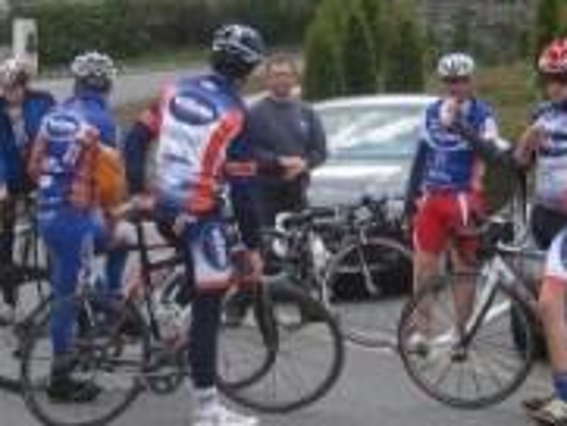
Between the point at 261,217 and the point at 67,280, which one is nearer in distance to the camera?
the point at 67,280

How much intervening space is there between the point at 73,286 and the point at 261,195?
9.86 ft

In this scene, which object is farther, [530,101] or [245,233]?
[530,101]

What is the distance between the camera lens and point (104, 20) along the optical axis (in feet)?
194

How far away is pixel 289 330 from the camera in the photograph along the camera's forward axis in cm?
1040

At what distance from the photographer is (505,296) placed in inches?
406

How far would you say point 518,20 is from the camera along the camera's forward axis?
121 feet

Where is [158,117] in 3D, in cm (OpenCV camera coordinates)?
(-61, -46, 1008)

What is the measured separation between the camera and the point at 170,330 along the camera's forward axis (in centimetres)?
1015

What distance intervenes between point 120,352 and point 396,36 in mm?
18712

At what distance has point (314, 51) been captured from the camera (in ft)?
97.1

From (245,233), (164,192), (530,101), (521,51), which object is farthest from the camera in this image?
(521,51)

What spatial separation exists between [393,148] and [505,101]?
11.1m

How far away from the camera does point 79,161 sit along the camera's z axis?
10.5m

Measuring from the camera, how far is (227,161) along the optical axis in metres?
10.8

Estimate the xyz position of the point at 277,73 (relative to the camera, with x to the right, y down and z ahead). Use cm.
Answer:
(-4, -89, 1334)

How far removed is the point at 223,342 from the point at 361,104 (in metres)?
7.30

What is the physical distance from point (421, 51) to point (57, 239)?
18254 millimetres

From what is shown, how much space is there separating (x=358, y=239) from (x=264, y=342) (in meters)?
3.23

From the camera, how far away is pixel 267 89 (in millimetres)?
13528

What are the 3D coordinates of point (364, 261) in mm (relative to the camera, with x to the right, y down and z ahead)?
(542, 325, 13914)

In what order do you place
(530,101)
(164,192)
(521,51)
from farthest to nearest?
(521,51) > (530,101) > (164,192)

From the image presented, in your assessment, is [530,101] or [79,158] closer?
[79,158]
